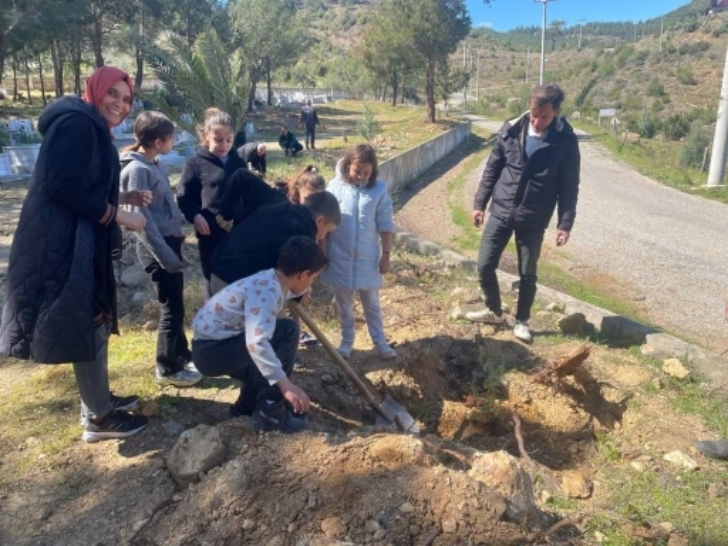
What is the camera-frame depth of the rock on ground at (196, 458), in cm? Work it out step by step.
Edges: (168, 470), (221, 435)
Real span parallel to the image plane ≈ 26.3 cm
Apparent span = √((221 - 168)² + (470 - 435)²) = 64 px
Focal length ≈ 610 px
Distance from the camera = focal length × real span / apparent span = 610 × 26.3 / 64 = 250.7 cm
